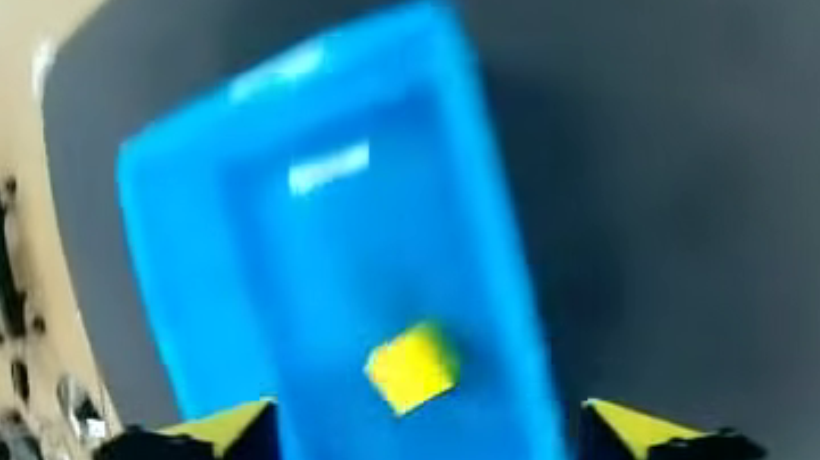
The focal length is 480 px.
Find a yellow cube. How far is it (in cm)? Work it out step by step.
Position in the image: (413, 367)
Opposite edges: (395, 337), (430, 400)
Size in pixels = √((430 − 395)² + (400 − 337)²) = 72 px
Actual size ≈ 3.3 cm
Distance from the camera = focal length × actual size ÷ size in pixels = 480 × 3.3 ÷ 72 = 22.0 cm
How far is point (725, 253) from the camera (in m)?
0.198
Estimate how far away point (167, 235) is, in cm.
21.7
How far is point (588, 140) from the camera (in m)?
0.209
